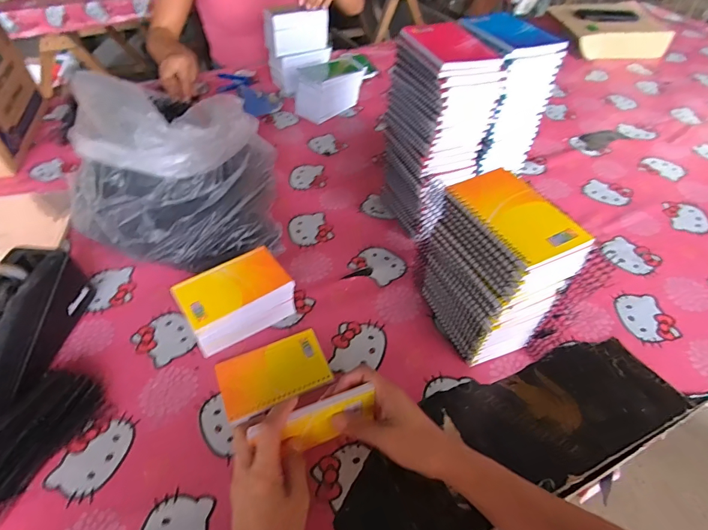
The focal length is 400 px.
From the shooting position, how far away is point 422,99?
52.6cm

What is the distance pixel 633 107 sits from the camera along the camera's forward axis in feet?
3.318

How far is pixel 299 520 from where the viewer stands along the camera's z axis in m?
0.355

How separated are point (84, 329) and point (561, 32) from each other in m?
1.537

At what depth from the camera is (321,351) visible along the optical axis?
20.59 inches

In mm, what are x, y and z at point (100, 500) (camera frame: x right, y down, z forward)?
(-262, 243, 416)

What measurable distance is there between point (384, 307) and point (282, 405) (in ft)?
0.767

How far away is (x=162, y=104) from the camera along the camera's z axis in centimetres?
64.5

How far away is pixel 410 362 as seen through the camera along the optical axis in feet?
1.707

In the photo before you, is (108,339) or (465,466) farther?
(108,339)

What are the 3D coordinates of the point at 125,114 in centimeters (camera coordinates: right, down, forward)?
(-28.5, -18.8, 50.4)

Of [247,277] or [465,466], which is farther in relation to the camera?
[247,277]

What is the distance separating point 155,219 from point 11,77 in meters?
0.633

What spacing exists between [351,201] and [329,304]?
243 mm

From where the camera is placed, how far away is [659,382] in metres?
0.510

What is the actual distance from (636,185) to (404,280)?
0.534 metres

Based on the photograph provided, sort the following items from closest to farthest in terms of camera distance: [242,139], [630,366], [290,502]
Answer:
[290,502]
[630,366]
[242,139]

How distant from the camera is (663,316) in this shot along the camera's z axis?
58.1 cm

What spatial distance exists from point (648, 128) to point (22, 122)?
1411 mm

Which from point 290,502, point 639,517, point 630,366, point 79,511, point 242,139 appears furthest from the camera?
point 639,517

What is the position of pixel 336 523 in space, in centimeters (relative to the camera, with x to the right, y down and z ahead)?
(-1.8, 25.6, 40.0)

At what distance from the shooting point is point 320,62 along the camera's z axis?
1.053 metres
